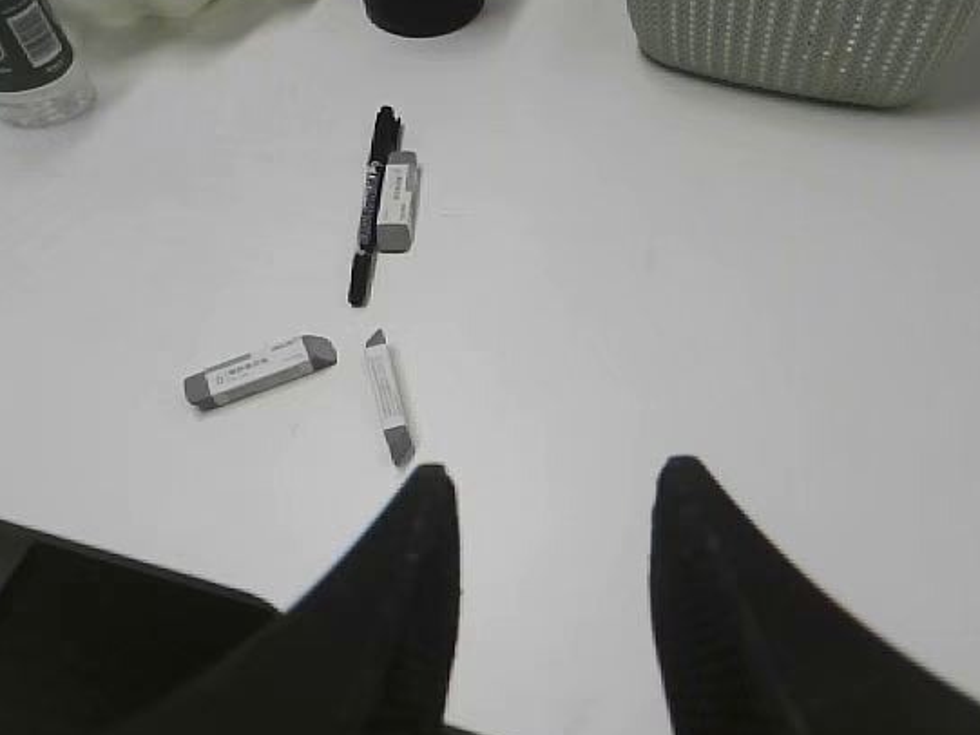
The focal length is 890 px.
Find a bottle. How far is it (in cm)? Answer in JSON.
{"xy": [38, 85], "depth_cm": 46.5}
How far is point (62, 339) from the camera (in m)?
0.40
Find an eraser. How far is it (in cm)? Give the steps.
Position in the image: (263, 370)
Edges: (188, 396), (332, 344)
Apparent span = sqrt((332 - 188)**2 + (396 - 344)**2) = 153 px
Actual span ~ 6.2 cm
Depth = focal length * actual span / apparent span = 890 * 6.2 / 153 = 36.1 cm
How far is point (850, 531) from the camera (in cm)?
34.4
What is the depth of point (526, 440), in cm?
36.9
